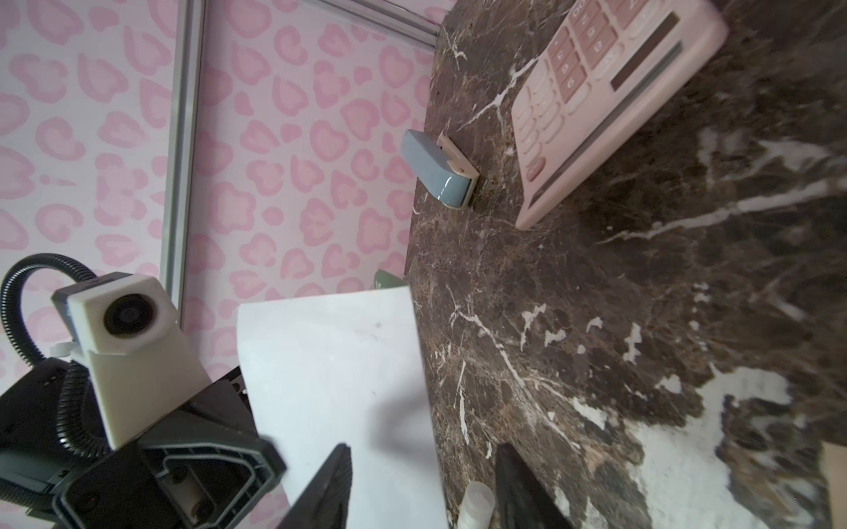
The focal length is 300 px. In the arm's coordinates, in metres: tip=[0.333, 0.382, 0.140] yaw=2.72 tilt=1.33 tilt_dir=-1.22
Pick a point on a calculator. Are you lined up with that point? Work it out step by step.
Calculator: pixel (624, 52)
Going straight down, the gripper lands at: (428, 433)
Gap right in the picture ≈ 0.025 m
Gap up in the picture ≈ 0.168 m
Picture right, in the arm's axes = (cos(yaw), sin(yaw)) = (cos(2.72), sin(2.72)) = (-0.912, 0.409)
Picture up, in the arm's axes = (-sin(yaw), cos(yaw)) = (-0.409, -0.912)
Move = gap right × picture right + gap up × picture up = 0.025 × (-0.912, 0.409) + 0.168 × (-0.409, -0.912) = (-0.092, -0.143) m
Goal = tip + move = (0.333, 0.382) + (-0.092, -0.143) = (0.241, 0.239) m
Length of the move = √((-0.092)² + (-0.143)²) = 0.170 m
Lined up (within 0.02 m)? 0.170 ≥ 0.02, so no
